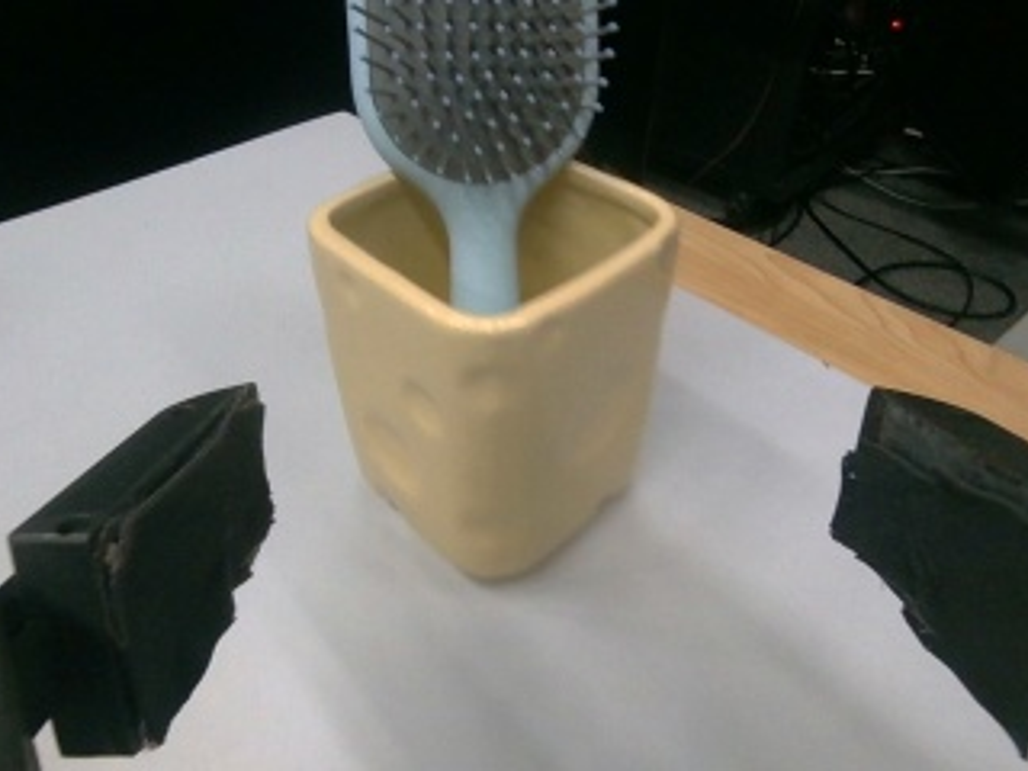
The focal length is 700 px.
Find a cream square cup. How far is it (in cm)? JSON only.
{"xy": [496, 403], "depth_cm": 17.2}
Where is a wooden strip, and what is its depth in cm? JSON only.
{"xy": [856, 329], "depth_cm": 35.9}
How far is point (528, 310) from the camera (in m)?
0.160
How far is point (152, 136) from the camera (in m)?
0.707
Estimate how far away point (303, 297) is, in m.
0.355
